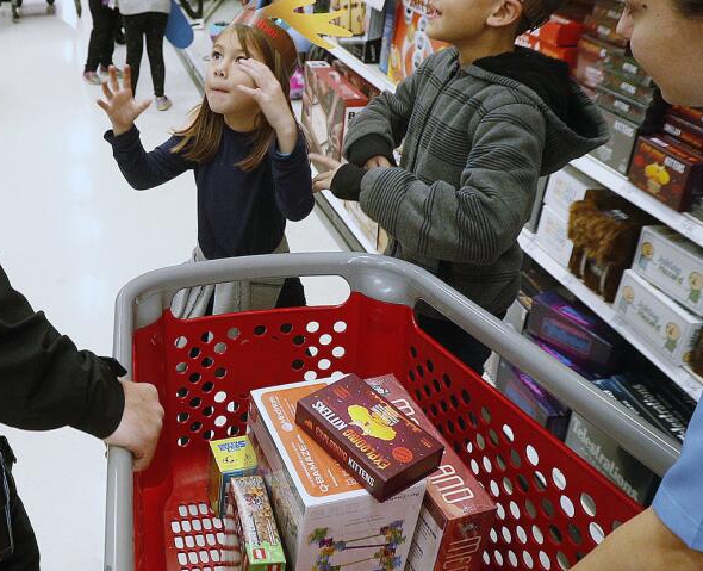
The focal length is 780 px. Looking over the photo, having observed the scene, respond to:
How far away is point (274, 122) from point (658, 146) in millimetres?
898

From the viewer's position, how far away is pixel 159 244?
12.8 feet

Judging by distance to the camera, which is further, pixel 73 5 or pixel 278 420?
pixel 73 5

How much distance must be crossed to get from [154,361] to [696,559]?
2.57ft

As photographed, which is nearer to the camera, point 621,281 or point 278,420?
point 278,420

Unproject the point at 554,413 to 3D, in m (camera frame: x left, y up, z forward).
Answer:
(-0.57, -0.36, 2.33)

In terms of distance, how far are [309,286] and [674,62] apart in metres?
2.79

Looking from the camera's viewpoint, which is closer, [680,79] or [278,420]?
[680,79]

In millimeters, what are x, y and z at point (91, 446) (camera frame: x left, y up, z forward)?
(850, -518, 2518)

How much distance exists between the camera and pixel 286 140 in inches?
70.1

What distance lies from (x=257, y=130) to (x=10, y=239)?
2342mm

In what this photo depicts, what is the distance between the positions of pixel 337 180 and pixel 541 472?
80cm

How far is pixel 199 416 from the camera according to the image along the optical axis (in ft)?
4.31

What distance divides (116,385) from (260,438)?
218mm

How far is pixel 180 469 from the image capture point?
1.29 metres

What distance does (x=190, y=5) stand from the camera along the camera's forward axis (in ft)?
25.2

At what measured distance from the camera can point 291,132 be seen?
5.82ft

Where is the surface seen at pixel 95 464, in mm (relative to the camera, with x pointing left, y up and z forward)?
(818, -564, 2473)

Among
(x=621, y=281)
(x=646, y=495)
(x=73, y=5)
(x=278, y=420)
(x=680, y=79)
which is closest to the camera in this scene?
(x=680, y=79)

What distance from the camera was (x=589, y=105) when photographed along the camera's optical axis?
1.64m

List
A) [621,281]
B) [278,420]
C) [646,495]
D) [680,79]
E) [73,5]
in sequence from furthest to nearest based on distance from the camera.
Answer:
[73,5] → [621,281] → [646,495] → [278,420] → [680,79]

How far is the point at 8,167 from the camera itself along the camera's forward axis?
461 centimetres

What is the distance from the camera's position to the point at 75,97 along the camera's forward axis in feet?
19.6
